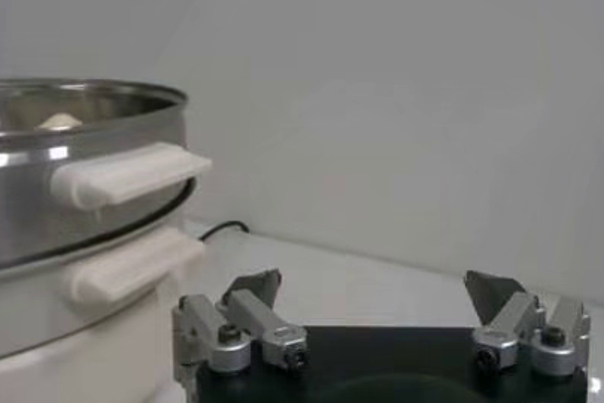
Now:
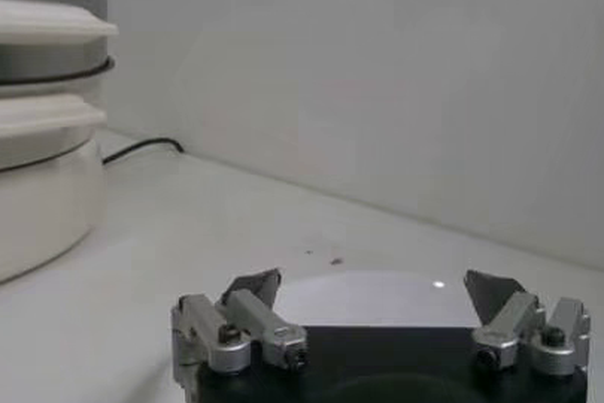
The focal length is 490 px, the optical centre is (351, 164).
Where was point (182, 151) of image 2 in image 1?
[248, 231]
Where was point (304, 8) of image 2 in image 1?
[360, 83]
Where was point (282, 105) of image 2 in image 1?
[345, 179]
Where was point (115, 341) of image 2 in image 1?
out of view
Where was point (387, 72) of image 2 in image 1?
[450, 139]
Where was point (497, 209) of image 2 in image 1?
[581, 268]
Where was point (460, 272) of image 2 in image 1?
hidden
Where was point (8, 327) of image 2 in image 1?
out of view
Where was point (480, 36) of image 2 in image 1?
[546, 97]
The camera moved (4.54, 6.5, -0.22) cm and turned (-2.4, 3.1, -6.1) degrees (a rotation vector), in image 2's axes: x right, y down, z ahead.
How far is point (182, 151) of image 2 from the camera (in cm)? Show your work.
Same point in image 1: (248, 231)
Lens distortion: small
Corrected for the turn = (248, 231) rotated by (2.4, -3.1, 6.1) degrees = (215, 198)
Shift in y = 198 - 151 = 47 px
Pixels from centre = 198 - 164 = 34 px
Depth = (focal length × move down - pixels from centre × move ahead) / shift = (490 × 6.5 - 34 × (-0.22)) / 47 = (3185 - (-7.48)) / 47 = 3192.48 / 47 = 67.9 cm
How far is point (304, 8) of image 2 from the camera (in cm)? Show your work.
Same point in image 1: (360, 83)
Lens distortion: small
Corrected for the turn = (360, 83) rotated by (2.4, -3.1, 6.1) degrees = (343, 62)
Shift in y = 62 - 8 = 54 px
Pixels from centre = 62 - 164 = -102 px
Depth = (focal length × move down - pixels from centre × move ahead) / shift = (490 × 6.5 - (-102) × (-0.22)) / 54 = (3185 - 22.44) / 54 = 3162.56 / 54 = 58.6 cm
